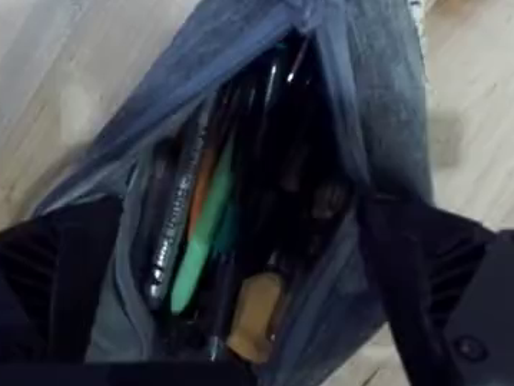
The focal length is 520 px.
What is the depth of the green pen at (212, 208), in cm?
24.5
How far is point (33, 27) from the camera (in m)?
0.261
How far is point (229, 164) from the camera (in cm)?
22.9
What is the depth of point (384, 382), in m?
0.275
